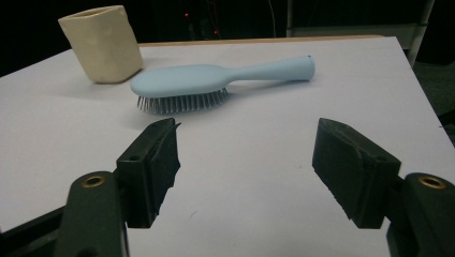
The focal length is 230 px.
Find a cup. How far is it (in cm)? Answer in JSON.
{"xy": [97, 29], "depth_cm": 33.6}
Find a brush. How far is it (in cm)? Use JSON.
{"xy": [176, 89], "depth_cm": 25.4}
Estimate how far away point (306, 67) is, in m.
0.283
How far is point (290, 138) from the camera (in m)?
0.216
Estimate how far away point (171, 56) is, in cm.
47.3
